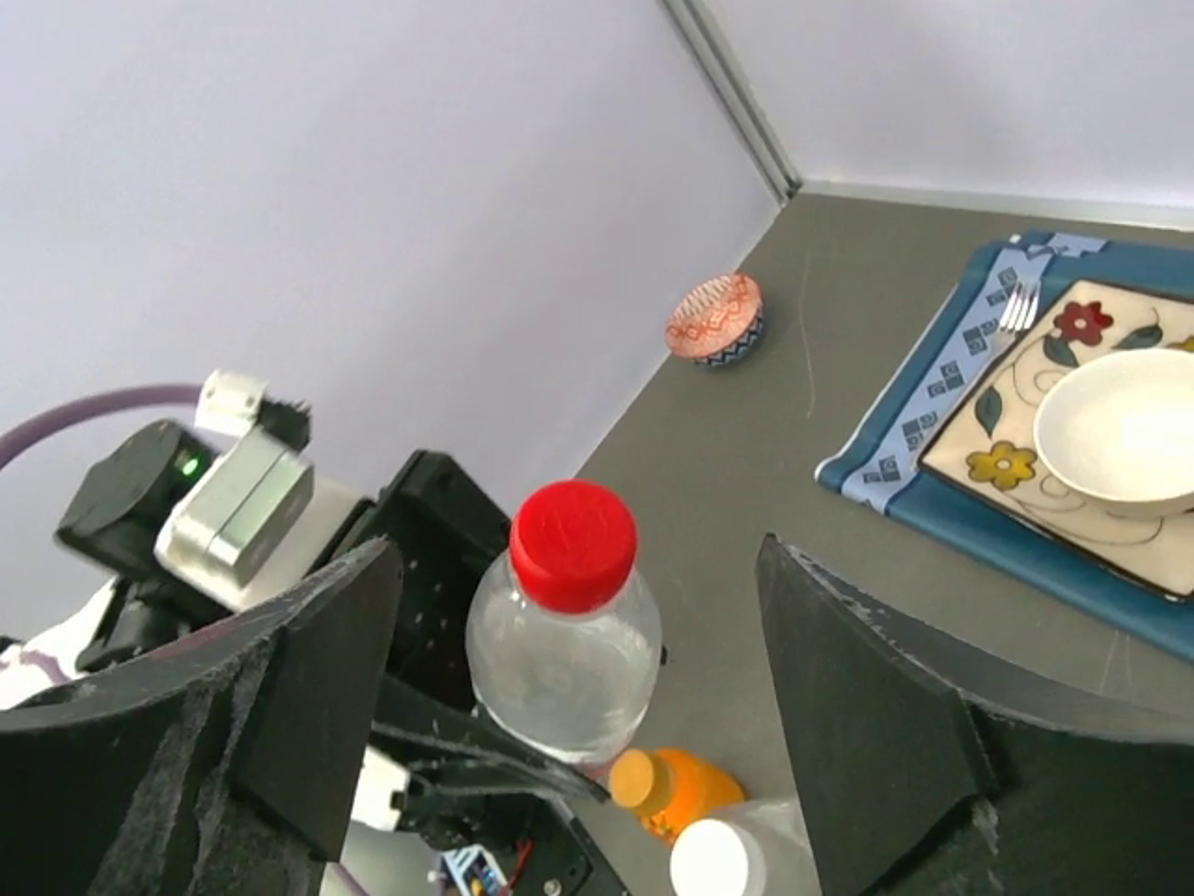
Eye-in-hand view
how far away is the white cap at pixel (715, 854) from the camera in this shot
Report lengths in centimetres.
Approx. 32.7 centimetres
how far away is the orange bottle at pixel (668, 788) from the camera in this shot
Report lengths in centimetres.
Approx. 49.5 centimetres
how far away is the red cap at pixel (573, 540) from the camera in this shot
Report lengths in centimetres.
Approx. 17.8 centimetres
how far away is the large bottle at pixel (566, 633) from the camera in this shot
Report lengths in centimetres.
Approx. 22.3 centimetres
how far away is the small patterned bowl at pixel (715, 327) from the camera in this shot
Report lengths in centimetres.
Approx. 82.9 centimetres
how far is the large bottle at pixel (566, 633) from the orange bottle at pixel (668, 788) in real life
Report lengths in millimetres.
Approx. 328 millimetres
